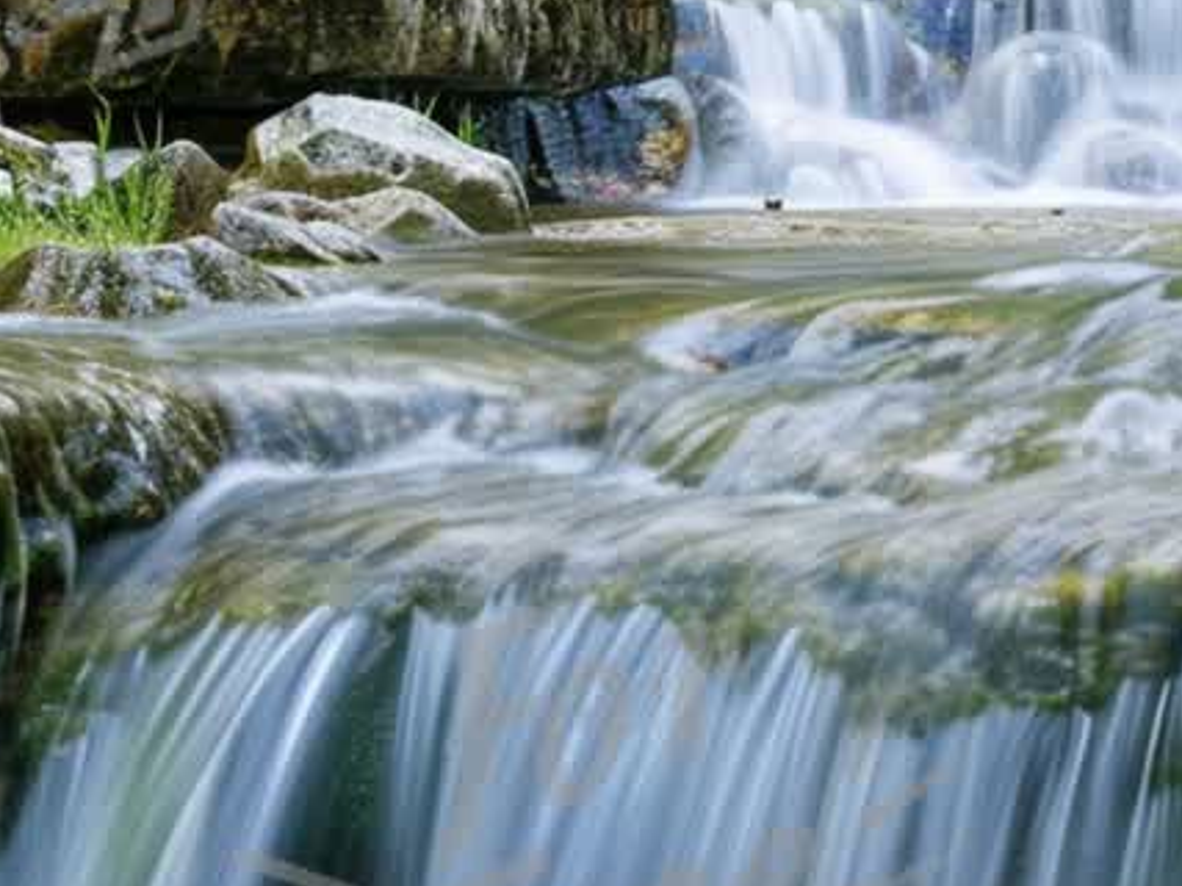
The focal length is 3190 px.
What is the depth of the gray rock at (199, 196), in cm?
874.2
